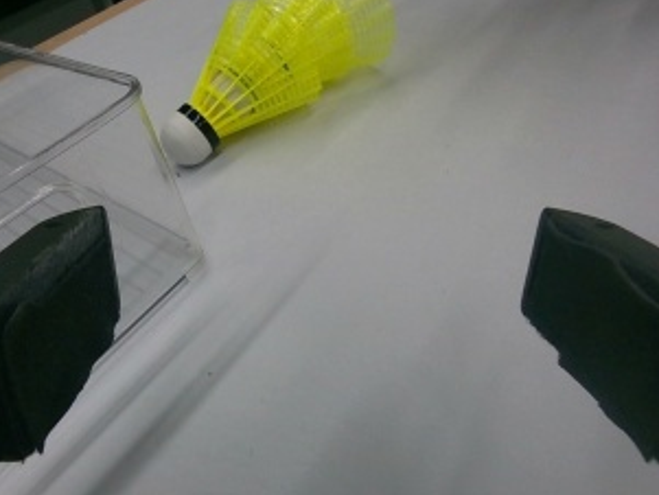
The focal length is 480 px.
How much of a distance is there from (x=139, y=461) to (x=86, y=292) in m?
0.083

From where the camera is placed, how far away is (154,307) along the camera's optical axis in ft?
0.584

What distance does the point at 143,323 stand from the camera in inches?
6.89

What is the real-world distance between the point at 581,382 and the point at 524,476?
5.7cm

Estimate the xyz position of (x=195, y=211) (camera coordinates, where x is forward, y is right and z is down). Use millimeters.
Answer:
(219, -63, -17)

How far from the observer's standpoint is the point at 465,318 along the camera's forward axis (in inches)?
6.47

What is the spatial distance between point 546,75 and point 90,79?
0.231 m

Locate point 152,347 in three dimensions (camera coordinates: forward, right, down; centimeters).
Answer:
(16.8, -6.5, 3.6)

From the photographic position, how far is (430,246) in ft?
0.621

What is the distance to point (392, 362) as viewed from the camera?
15.5 centimetres

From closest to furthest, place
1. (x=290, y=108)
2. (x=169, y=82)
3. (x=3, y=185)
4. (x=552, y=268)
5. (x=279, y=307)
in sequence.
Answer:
(x=552, y=268), (x=3, y=185), (x=279, y=307), (x=290, y=108), (x=169, y=82)

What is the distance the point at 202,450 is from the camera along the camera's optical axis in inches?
5.51

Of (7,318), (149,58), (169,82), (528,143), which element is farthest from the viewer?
(149,58)

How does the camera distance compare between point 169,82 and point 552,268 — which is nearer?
point 552,268

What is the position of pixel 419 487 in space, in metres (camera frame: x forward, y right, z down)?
(0.128, 0.024, 0.064)

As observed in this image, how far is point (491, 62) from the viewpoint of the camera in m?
0.284

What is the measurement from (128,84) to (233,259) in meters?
0.080

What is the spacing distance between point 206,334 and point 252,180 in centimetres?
8.9

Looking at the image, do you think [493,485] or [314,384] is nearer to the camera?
[493,485]

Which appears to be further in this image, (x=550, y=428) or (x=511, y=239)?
(x=511, y=239)

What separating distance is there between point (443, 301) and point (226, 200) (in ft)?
0.361

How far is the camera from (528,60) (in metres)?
0.281

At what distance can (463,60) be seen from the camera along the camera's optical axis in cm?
29.0
